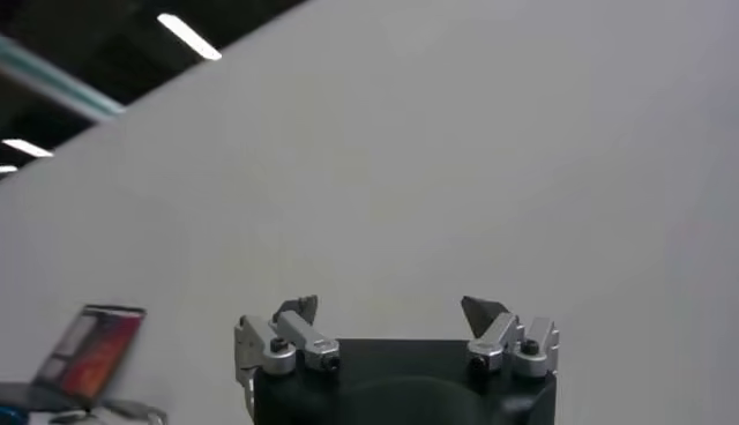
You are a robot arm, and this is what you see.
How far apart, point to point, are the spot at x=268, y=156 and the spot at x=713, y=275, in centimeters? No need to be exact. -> ~84 centimeters
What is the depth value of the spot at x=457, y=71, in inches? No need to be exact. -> Estimated at 30 inches.
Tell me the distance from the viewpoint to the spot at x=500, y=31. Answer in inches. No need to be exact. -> Maybe 30 inches.
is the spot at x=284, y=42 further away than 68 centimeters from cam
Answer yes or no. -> Yes
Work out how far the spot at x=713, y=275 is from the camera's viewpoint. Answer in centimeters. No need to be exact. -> That's 44 centimeters.
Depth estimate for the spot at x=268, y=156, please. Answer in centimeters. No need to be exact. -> Looks like 93 centimeters.
